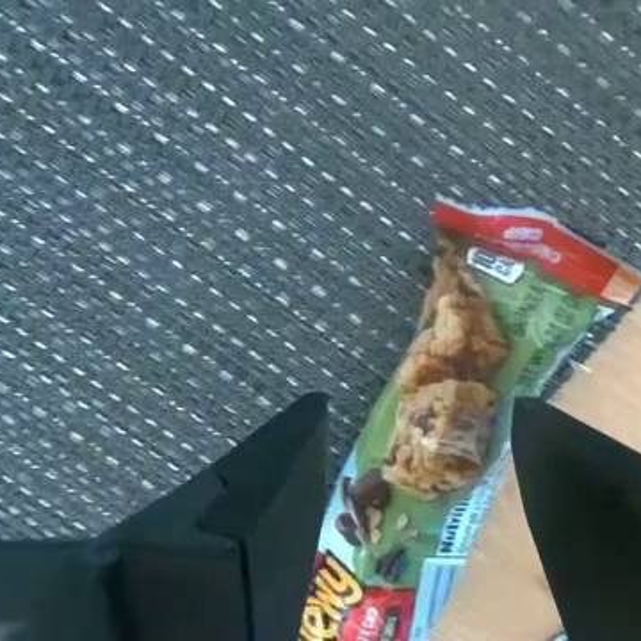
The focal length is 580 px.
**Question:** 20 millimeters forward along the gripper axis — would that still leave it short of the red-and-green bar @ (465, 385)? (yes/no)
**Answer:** No

